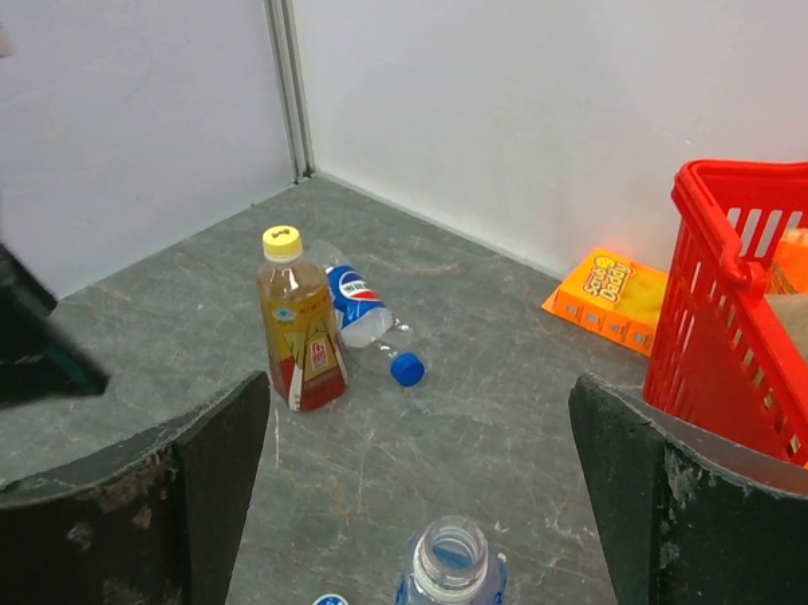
Relative to the gripper, the red basket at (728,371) is on the right.
Measured sideways from the fingers, the position of the blue cap at (406,368) is 14 mm to the left.
The approach-axis offset between the TCP and the blue cap at (406,368) is 205 mm.
The gripper's remaining advance to be level with the red basket is 102 mm.
